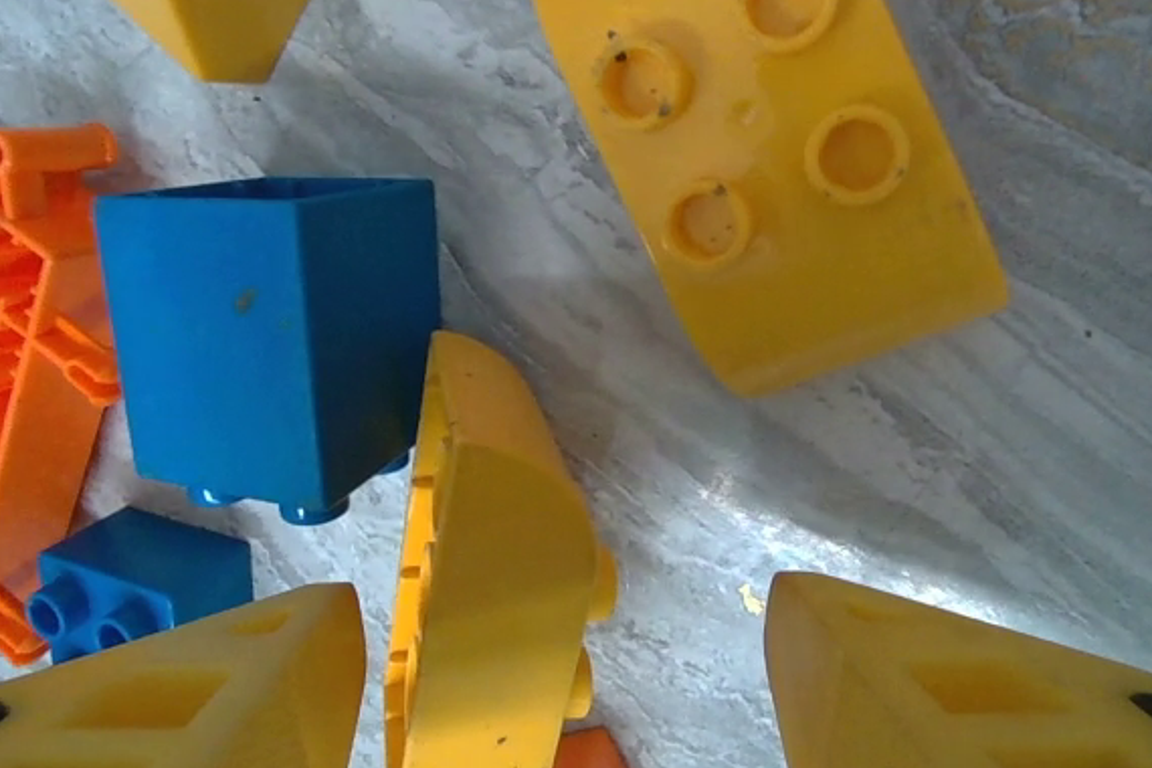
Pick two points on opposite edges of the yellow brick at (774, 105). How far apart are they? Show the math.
Actual span ≈ 3.1 cm
Endpoints: (615, 177), (902, 48)
Apparent span = √((902 − 615)² + (177 − 48)²) = 315 px
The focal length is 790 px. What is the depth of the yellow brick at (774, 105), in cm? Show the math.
Depth = focal length × actual span / apparent span = 790 × 3.1 / 315 = 7.8 cm
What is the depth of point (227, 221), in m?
0.091
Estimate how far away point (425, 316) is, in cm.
11.5
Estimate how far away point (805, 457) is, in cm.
10.6
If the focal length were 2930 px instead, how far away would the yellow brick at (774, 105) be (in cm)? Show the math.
Depth = focal length × actual span / apparent span = 2930 × 3.1 / 315 = 28.8 cm
